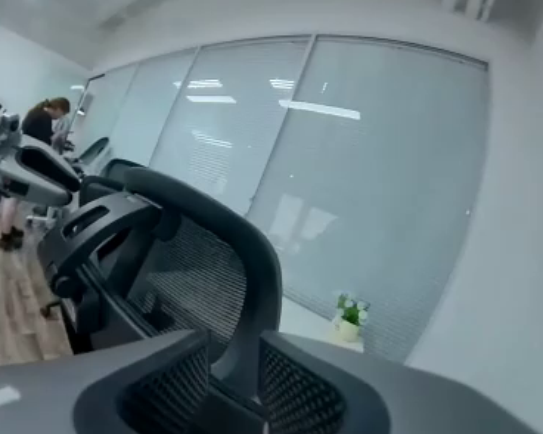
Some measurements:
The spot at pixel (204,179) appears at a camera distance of 142 cm.
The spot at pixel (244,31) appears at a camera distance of 146 cm.
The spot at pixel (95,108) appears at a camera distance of 240 cm.
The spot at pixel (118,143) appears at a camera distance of 194 cm.
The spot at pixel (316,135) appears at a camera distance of 117 cm.
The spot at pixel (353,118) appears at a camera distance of 110 cm.
